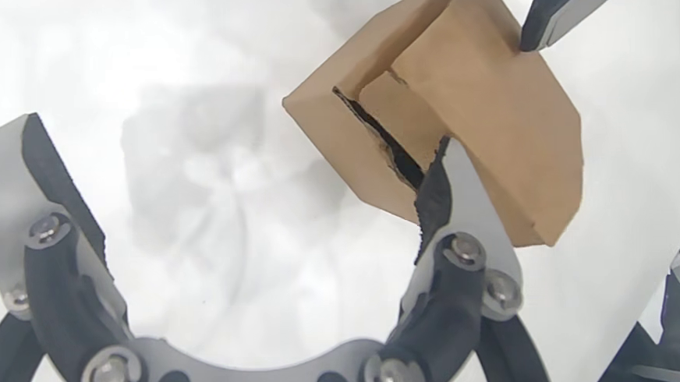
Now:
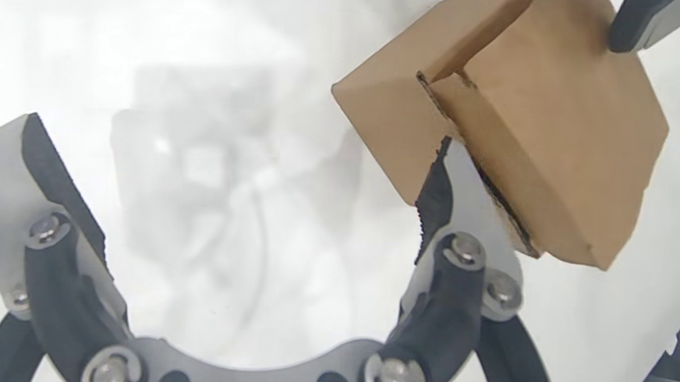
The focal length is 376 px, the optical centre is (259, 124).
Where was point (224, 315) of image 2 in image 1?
[214, 317]
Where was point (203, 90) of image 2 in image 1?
[180, 105]
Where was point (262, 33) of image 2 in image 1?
[232, 50]
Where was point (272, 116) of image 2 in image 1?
[247, 126]
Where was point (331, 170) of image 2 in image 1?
[305, 173]
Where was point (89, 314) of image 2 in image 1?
on the gripper
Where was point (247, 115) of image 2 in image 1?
[223, 127]
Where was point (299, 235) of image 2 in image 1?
[279, 235]
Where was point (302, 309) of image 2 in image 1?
[288, 306]
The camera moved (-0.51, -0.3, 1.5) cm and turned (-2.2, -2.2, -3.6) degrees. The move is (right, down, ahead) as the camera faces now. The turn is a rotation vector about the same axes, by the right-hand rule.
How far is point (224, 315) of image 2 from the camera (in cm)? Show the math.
Match in image 1: (214, 317)
Lens distortion: small
With the camera's turn undone = (214, 317) rotated by (2.2, 2.2, 3.6) degrees = (218, 296)
Disparity in y = 296 - 315 = -19 px
Pixels from centre = 296 - 124 = 172 px
Depth = (focal length * move down - pixels from centre * move ahead) / disparity = (376 * (-0.3) - 172 * 1.5) / (-19) = (-112.8 - 258) / (-19) = -370.8 / (-19) = 19.5 cm
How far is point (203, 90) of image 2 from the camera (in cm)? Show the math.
Match in image 1: (180, 105)
Lens distortion: small
With the camera's turn undone = (180, 105) rotated by (2.2, 2.2, 3.6) degrees = (197, 86)
Disparity in x = 197 - 203 = -6 px, too small to triangulate
Depth ≈ 18.4 cm
